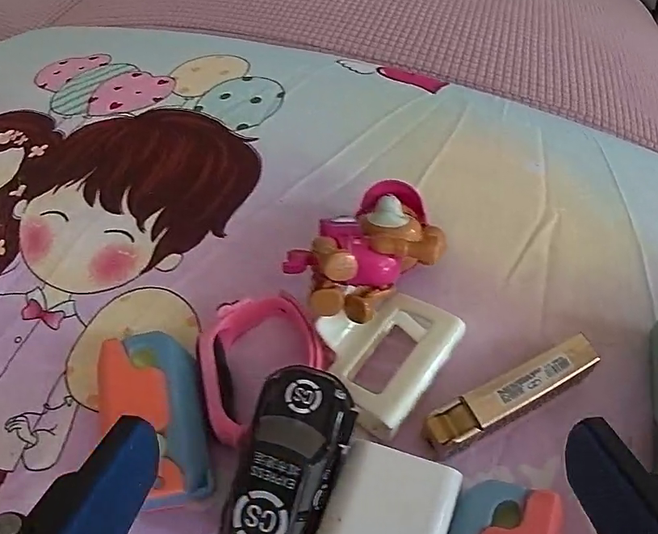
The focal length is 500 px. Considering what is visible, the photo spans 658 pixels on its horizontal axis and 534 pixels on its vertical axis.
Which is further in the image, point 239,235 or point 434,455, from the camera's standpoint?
point 239,235

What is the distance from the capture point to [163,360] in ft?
0.62

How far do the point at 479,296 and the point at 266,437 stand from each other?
4.89 inches

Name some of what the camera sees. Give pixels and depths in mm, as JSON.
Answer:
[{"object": "toy car", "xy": [288, 465], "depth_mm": 147}]

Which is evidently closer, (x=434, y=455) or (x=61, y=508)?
(x=61, y=508)

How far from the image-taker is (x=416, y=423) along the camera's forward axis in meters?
0.19

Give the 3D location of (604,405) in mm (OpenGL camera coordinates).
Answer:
(123, -62, -191)

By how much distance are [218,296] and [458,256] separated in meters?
0.12

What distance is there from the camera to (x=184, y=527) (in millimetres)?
163

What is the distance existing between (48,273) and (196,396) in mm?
117

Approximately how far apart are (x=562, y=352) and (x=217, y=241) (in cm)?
16.8

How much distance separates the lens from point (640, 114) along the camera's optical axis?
0.36m

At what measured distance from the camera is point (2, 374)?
0.649ft

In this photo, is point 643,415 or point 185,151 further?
point 185,151

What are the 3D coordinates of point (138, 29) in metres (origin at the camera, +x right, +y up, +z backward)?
(-0.186, 0.229, -0.414)

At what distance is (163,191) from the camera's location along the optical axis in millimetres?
262

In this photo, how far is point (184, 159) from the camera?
0.910 ft

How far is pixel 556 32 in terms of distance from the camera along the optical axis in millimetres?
424
